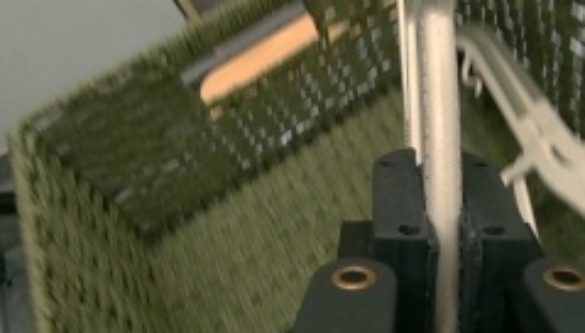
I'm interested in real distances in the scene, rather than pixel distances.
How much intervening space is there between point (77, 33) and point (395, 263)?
1418mm

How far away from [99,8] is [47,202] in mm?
1192

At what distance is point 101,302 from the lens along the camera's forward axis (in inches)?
10.07

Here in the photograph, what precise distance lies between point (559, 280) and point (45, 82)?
58.35 inches

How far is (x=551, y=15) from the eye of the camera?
236 mm

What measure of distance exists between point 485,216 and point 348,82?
0.935 feet

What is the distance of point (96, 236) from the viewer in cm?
29.6

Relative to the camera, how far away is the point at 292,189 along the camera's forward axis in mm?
350

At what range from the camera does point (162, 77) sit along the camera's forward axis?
30.1cm

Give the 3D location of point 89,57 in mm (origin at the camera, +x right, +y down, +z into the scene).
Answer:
(-495, -270, 1405)

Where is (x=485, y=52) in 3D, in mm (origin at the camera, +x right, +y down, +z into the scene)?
(109, -64, 287)

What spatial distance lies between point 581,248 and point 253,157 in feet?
0.696

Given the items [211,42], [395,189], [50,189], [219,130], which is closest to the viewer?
[395,189]

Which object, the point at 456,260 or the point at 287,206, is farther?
the point at 287,206

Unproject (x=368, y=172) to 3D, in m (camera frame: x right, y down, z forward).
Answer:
(0.049, 0.004, 0.335)

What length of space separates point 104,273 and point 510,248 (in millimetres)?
239

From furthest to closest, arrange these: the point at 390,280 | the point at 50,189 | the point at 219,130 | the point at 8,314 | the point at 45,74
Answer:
the point at 45,74 → the point at 8,314 → the point at 219,130 → the point at 50,189 → the point at 390,280

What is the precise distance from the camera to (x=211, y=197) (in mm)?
371

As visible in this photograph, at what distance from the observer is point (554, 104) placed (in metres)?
0.281

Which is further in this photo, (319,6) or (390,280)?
(319,6)

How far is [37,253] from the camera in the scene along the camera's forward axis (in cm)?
23.1

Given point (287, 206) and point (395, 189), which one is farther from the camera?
point (287, 206)

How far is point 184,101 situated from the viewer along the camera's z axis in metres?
0.316
